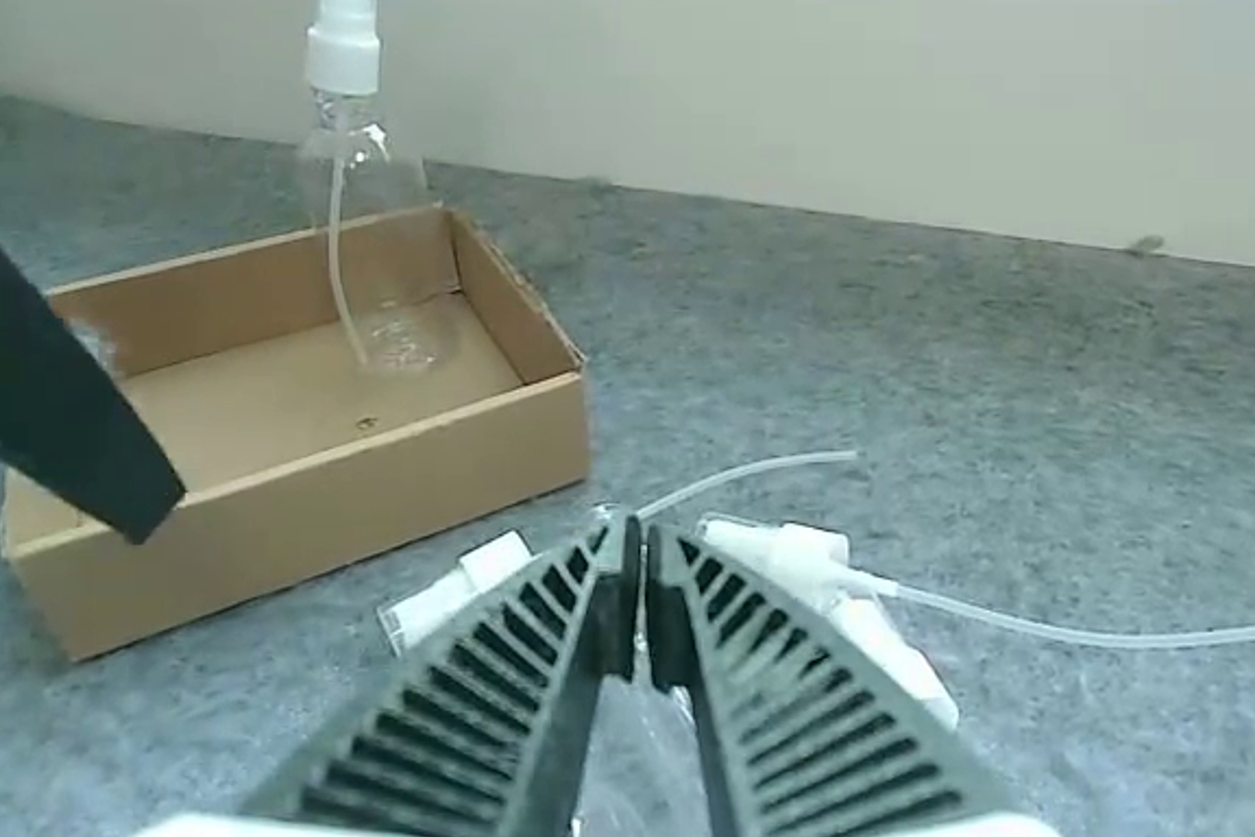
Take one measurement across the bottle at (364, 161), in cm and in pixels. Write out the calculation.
Actual size: about 3.7 cm
Edges: (296, 179), (402, 152)
Size in the image = sqrt((402 - 296)^2 + (179 - 152)^2) = 109 px
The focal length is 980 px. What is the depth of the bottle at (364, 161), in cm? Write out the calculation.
Depth = focal length * actual size / size in the image = 980 * 3.7 / 109 = 33.3 cm
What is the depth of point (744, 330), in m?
0.394
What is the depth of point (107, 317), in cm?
35.9
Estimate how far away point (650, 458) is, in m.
0.329
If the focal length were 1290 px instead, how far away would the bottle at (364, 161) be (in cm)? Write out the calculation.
Depth = focal length * actual size / size in the image = 1290 * 3.7 / 109 = 43.8 cm
